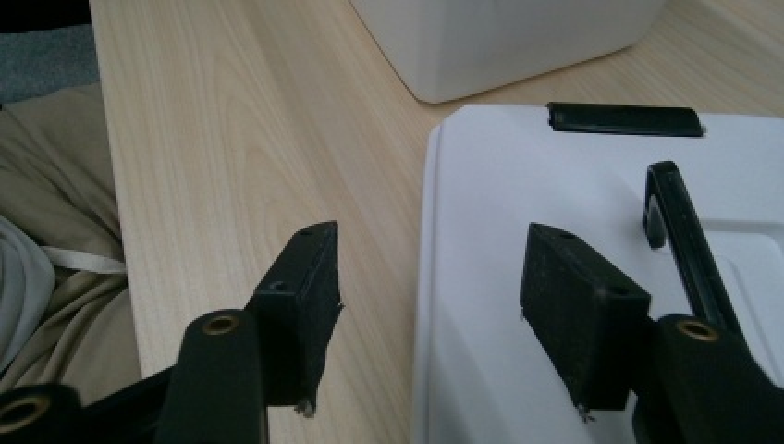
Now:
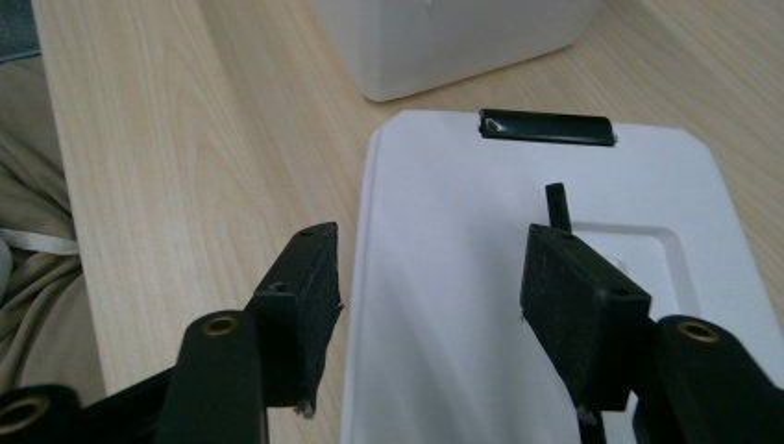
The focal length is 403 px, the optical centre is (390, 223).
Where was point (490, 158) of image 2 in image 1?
[564, 152]
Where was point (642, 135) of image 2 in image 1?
[734, 125]
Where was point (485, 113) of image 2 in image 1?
[553, 107]
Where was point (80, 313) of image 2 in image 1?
[118, 330]
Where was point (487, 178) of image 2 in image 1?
[562, 172]
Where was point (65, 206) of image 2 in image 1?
[109, 223]
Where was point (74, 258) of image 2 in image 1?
[114, 276]
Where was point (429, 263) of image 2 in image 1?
[506, 262]
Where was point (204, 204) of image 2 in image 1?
[253, 207]
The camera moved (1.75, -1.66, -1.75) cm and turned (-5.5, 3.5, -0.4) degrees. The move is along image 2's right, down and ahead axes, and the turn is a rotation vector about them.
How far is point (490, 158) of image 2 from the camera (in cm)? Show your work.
In image 1: (564, 152)
Lens distortion: small
Corrected for the turn = (564, 152) rotated by (5.5, -3.5, 0.4) degrees = (539, 115)
Shift in x = 539 − 490 = 49 px
Pixels from centre = 539 − 390 = 149 px
Depth = (focal length × move right − pixels from centre × move ahead) / shift = (403 × 1.75 − 149 × (-1.75)) / 49 = (705.25 − (-260.75)) / 49 = 966 / 49 = 19.7 cm
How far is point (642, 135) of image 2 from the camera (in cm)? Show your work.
In image 1: (734, 125)
Lens distortion: small
Corrected for the turn = (734, 125) rotated by (5.5, -3.5, 0.4) degrees = (703, 91)
Shift in x = 703 − 642 = 61 px
Pixels from centre = 703 − 390 = 313 px
Depth = (focal length × move right − pixels from centre × move ahead) / shift = (403 × 1.75 − 313 × (-1.75)) / 61 = (705.25 − (-547.75)) / 61 = 1253 / 61 = 20.5 cm
